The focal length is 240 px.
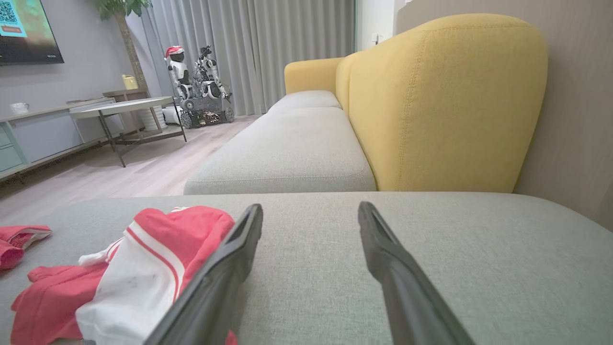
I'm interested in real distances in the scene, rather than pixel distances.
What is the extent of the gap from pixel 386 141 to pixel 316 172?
19.6cm

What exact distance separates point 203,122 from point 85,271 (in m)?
3.283

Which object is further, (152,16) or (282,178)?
(152,16)

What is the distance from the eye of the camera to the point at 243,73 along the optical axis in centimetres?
349.8

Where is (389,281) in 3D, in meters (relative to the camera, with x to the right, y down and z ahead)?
(0.026, 0.029, 0.075)

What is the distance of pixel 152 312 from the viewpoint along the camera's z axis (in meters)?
0.217

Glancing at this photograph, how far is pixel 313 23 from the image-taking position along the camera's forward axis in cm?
317.9

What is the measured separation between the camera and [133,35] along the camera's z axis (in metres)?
2.997

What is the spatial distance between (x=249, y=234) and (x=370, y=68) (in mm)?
876

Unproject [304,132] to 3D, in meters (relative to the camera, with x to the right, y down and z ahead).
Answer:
(-0.009, -0.225, 0.903)

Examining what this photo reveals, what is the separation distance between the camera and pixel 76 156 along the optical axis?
2.338 metres

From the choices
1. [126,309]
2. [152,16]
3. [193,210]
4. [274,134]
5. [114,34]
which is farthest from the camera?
[152,16]

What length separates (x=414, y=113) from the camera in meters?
0.496

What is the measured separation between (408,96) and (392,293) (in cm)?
51.7

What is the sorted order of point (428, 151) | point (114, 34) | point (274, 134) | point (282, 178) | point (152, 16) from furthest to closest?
1. point (152, 16)
2. point (114, 34)
3. point (274, 134)
4. point (282, 178)
5. point (428, 151)

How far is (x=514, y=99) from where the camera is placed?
0.455 m

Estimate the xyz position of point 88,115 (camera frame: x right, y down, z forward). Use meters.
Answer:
(-1.651, -0.578, 1.717)

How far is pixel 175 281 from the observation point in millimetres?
228

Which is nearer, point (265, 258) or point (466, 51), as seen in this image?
point (265, 258)

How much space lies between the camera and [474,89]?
45.4 cm

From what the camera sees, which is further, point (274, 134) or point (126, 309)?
point (274, 134)

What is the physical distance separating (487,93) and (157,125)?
3465 millimetres

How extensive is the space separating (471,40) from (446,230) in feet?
1.221
